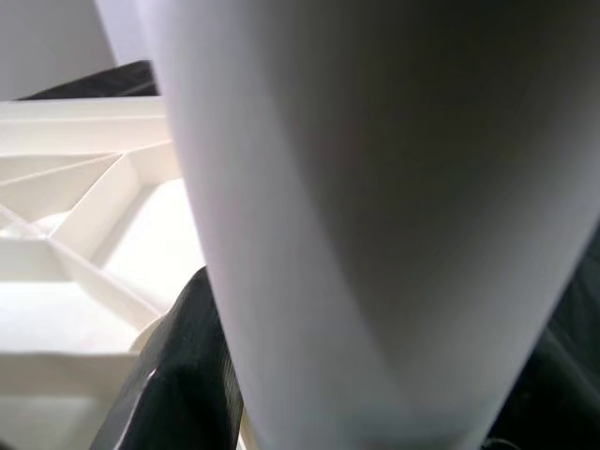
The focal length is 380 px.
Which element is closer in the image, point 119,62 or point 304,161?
point 304,161

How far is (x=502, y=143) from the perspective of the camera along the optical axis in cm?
4.5

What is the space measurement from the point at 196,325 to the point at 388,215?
1.47 inches

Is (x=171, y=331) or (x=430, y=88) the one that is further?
(x=171, y=331)

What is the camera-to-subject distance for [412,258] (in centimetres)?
5.4

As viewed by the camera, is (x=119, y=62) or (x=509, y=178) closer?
(x=509, y=178)

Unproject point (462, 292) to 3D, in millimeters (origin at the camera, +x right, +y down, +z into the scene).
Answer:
(24, 11, 56)

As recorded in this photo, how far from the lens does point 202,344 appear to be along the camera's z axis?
0.202 feet

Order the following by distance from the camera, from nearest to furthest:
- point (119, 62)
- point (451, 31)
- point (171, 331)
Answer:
point (451, 31)
point (171, 331)
point (119, 62)

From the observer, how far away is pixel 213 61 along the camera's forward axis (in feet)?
0.150

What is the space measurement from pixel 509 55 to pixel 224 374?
60mm

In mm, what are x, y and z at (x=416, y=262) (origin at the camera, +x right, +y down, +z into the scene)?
(17, 6, 54)

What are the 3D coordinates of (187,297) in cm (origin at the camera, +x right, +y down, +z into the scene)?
(-2.1, 1.5, 7.2)

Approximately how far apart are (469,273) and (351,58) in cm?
3.4

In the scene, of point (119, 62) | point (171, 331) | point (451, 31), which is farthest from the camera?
point (119, 62)

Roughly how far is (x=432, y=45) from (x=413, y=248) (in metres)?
0.026

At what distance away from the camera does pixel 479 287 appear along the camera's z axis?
0.183 ft

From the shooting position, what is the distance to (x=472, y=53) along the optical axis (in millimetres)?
40

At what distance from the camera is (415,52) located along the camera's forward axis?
41 millimetres

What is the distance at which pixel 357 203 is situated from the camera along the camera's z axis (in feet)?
0.168

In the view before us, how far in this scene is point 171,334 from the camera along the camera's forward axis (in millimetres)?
63
